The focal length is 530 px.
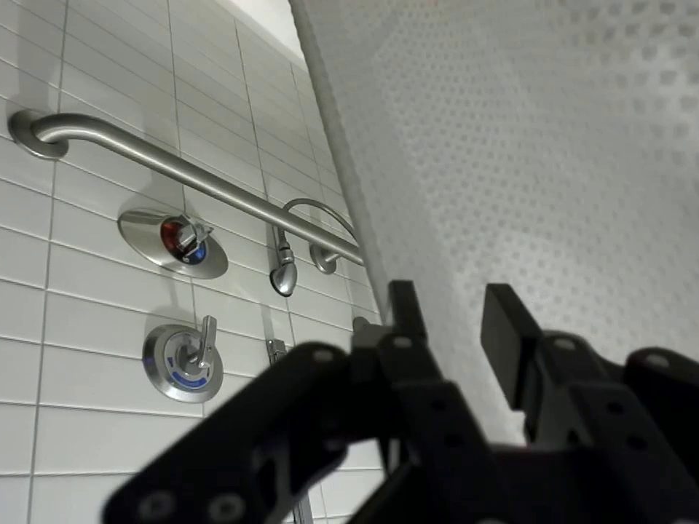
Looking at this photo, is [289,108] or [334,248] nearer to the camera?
[334,248]

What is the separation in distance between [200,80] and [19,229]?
64.1 cm

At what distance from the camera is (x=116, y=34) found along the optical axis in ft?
3.416

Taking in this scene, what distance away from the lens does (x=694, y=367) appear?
0.116 metres

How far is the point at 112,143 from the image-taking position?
0.805 meters

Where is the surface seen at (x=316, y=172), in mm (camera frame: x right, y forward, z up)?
(-89, 1439, 242)

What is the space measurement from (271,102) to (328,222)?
38.6 centimetres

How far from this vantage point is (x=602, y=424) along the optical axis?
9.1cm

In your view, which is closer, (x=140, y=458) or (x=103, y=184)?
(x=140, y=458)

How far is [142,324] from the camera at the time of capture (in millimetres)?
762

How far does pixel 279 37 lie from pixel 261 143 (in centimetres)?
53.9

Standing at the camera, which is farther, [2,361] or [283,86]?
[283,86]

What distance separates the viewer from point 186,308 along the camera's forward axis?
840 mm

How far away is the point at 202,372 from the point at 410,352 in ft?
2.332

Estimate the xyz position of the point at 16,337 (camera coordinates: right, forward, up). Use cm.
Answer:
(-38.2, 61.8, -8.7)

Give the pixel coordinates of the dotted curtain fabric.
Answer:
(582, 188)

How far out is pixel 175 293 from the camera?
2.756 ft

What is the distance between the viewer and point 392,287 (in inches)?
6.27
